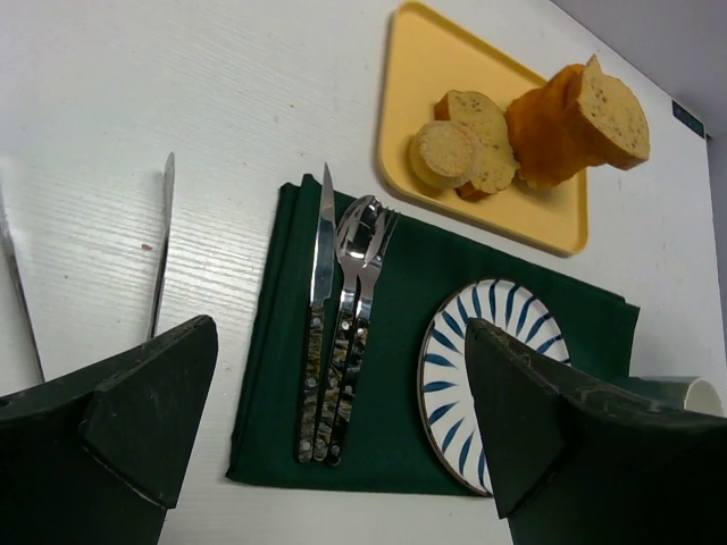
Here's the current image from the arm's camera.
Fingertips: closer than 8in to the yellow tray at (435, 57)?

No.

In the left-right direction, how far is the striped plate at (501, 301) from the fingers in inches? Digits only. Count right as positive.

6.0

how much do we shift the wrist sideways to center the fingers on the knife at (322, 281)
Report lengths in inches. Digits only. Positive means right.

-0.9

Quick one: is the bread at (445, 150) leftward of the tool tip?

No.

